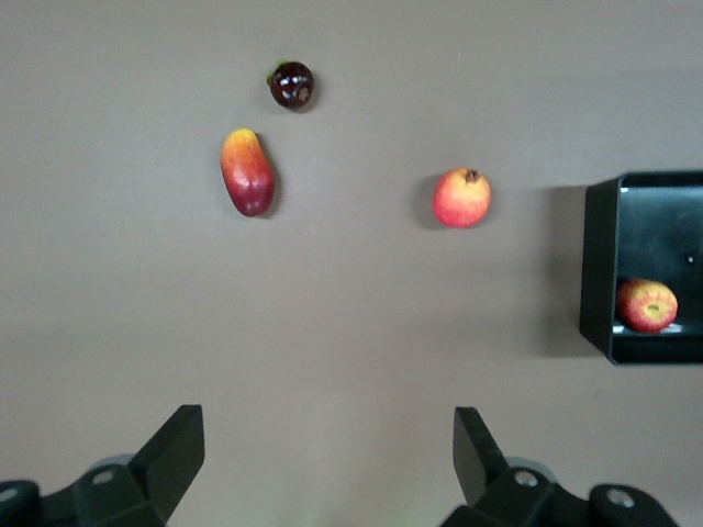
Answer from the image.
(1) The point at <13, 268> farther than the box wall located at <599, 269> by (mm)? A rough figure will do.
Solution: 111
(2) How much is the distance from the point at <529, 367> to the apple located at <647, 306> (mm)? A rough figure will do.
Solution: 179
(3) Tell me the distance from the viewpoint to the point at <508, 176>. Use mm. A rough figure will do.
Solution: 610
